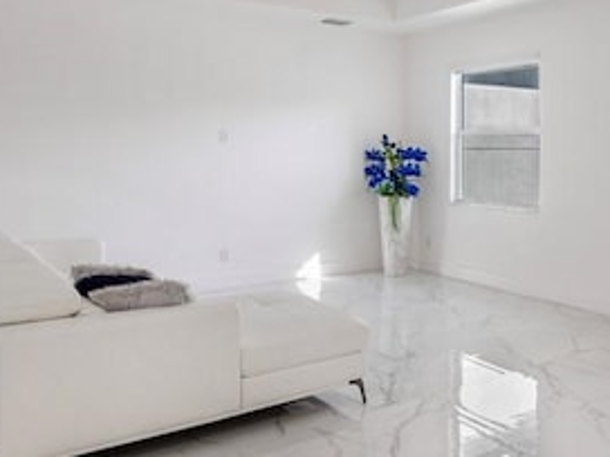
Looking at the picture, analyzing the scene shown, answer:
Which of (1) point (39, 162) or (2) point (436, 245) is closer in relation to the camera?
(1) point (39, 162)

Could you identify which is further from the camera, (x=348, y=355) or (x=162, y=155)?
(x=162, y=155)

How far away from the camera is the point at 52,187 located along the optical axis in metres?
5.91

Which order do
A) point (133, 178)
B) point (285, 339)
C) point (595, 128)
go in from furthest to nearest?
1. point (133, 178)
2. point (595, 128)
3. point (285, 339)

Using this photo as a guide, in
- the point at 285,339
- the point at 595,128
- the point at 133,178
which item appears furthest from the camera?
the point at 133,178

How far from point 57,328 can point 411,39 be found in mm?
5417

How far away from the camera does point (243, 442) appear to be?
330cm

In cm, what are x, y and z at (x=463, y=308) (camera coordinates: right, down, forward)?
(131, 64, 566)

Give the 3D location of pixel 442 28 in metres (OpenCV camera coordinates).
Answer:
(1.38, -2.01, 6.64)

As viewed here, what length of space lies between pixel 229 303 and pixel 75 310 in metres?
0.65

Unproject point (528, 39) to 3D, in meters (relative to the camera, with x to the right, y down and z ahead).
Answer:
(1.95, -1.65, 5.72)

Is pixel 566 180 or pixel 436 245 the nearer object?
pixel 566 180

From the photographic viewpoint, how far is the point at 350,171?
724 centimetres

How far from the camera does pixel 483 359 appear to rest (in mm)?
4328

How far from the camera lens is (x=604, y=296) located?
527cm

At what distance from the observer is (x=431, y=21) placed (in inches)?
248

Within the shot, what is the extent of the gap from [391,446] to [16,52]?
4322 mm

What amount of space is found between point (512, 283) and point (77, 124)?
3973 millimetres

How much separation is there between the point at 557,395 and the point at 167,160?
13.0ft

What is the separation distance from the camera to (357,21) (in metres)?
6.41

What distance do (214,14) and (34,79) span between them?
5.20 ft

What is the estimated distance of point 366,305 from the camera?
19.2 feet

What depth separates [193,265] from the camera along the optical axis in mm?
6543
